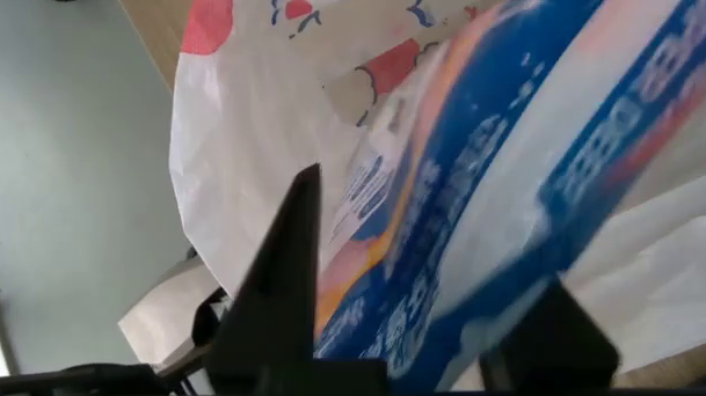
Query: How far does the camera sit from the spot at pixel 88,137 (metres)?
Result: 1.30 metres
Query: How much distance separates the camera from the spot at pixel 144,63 (metres)?
Result: 1.25 metres
Query: Which object has the greater depth, the spot at pixel 27,110 or the spot at pixel 150,277?
Result: the spot at pixel 27,110
Query: Quick one: depth of the spot at pixel 1,198 (metres)?
Result: 1.41 metres
Query: What distance separates the spot at pixel 109,293 from the camera (metres)?
Result: 1.23 metres
Query: What distance is the spot at pixel 88,342 from the camera at (metres)?
Result: 1.24 metres
Query: Estimate how far the spot at pixel 88,342 lies from the spot at pixel 27,110 in the physical scene. (in metres)
Result: 0.89 metres
Query: The spot at pixel 88,137 is how far from the spot at pixel 144,63 (metres)?
Result: 0.33 metres
